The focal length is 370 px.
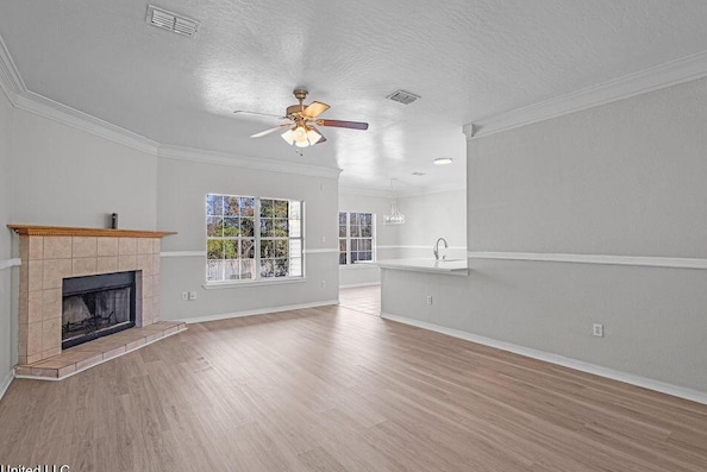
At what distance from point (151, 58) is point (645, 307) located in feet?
14.9

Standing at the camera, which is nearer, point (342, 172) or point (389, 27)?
point (389, 27)

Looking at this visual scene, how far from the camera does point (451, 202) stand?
371 inches

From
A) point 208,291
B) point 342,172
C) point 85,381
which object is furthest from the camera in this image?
point 342,172

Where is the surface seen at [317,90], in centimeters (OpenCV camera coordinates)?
(-34, -135, 341)

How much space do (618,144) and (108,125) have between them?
543 centimetres

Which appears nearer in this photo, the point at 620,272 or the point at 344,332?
the point at 620,272

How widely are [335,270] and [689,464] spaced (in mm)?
5621

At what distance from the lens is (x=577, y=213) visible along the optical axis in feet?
11.9

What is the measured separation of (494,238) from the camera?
14.3 ft

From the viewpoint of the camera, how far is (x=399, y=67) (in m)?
3.00

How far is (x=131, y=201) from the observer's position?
4.84m

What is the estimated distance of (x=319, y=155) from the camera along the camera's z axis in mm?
5923

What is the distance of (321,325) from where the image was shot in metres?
5.40

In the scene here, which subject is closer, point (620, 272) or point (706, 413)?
point (706, 413)

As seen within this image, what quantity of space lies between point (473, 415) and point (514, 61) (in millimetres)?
2721

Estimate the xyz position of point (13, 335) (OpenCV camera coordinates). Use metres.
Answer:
(-3.15, 0.93, 3.30)

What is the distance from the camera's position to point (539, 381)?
328 centimetres

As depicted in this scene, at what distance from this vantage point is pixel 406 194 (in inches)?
413

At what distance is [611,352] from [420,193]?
715 cm

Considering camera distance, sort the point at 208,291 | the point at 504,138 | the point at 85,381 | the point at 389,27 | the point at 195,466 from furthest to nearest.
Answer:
the point at 208,291 > the point at 504,138 > the point at 85,381 > the point at 389,27 > the point at 195,466

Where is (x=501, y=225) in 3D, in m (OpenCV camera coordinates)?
(1.72, -0.12, 4.30)

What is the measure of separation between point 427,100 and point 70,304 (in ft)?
14.9
